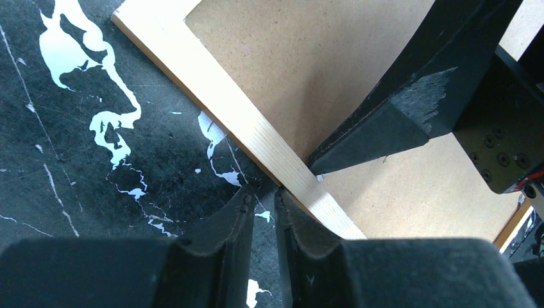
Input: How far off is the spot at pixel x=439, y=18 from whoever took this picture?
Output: 0.098 metres
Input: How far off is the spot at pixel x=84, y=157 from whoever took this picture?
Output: 0.107 metres
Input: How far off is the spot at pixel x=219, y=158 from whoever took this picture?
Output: 0.136 metres
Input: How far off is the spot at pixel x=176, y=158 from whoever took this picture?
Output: 0.126 metres
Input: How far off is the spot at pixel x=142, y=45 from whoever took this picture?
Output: 0.092 metres
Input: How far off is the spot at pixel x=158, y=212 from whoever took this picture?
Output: 0.129 metres
